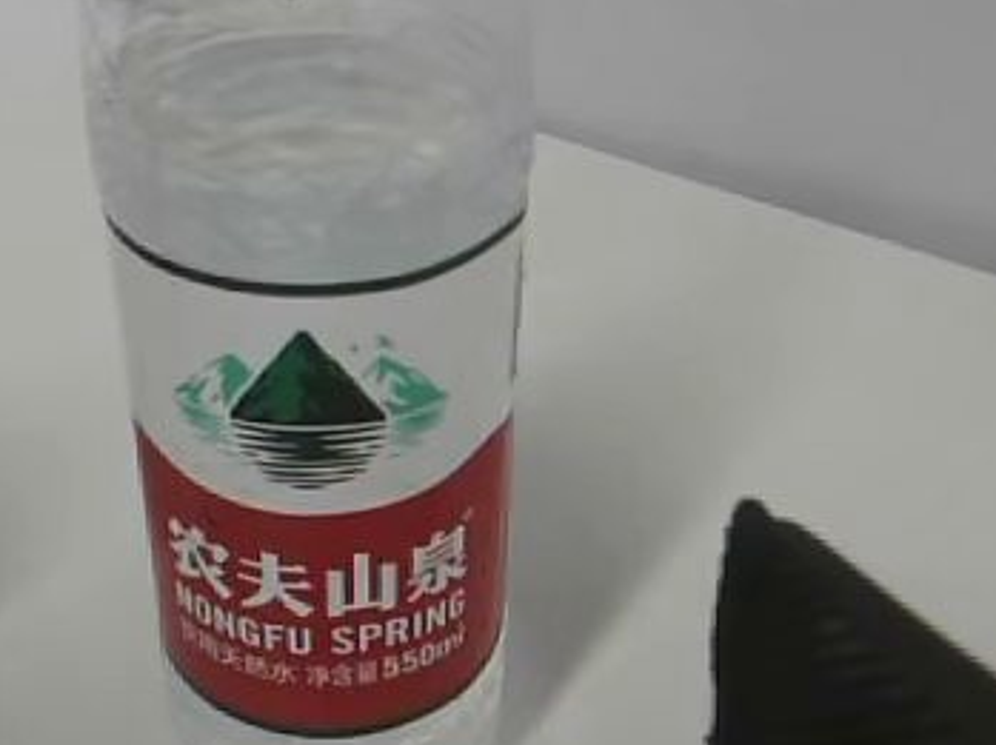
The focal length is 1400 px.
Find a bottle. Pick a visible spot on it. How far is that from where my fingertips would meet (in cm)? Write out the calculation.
Where the fingertips would meet: at (346, 615), depth ≈ 12.1 cm
Bottle: at (306, 18), depth ≈ 17.5 cm
Forward = object depth - fingertip depth = 17.5 - 12.1 = 5.4 cm
Right of the fingertips ≈ -0.6 cm
Down from the fingertips ≈ -6.3 cm
Straight-line distance = sqrt(forward^2 + right^2 + down^2) = sqrt(5.4^2 + (-0.6)^2 + (-6.3)^2) = 8.3 cm
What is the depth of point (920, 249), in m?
0.448
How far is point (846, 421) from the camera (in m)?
0.352
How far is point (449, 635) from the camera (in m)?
0.229
